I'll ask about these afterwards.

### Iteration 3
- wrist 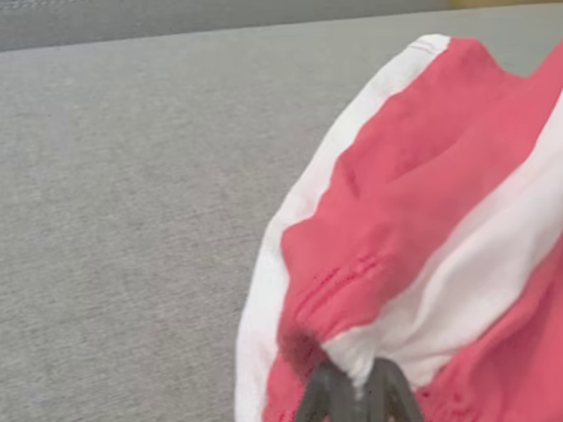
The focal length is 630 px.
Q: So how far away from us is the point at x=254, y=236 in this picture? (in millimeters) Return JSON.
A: {"value_mm": 249}

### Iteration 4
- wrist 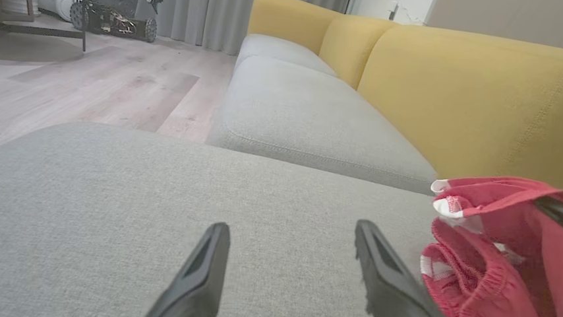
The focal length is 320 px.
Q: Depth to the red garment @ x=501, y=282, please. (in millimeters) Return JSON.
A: {"value_mm": 226}
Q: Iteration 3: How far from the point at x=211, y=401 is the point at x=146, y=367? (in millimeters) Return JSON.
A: {"value_mm": 24}
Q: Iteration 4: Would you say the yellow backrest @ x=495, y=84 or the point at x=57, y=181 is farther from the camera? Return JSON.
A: {"value": "yellow backrest @ x=495, y=84"}
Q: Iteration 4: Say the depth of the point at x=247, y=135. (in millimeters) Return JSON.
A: {"value_mm": 680}
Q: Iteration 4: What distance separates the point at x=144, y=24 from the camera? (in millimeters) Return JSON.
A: {"value_mm": 3050}
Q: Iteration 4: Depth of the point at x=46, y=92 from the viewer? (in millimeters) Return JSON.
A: {"value_mm": 1453}
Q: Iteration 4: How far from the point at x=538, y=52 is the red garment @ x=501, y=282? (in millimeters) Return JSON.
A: {"value_mm": 709}
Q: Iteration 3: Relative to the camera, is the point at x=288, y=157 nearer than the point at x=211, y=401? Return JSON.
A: {"value": false}
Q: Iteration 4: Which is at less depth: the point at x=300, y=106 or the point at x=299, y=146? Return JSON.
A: {"value": "point at x=299, y=146"}
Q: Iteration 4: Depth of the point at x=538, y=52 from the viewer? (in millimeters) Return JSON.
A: {"value_mm": 713}
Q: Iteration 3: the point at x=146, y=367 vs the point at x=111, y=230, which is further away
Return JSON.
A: {"value": "point at x=111, y=230"}
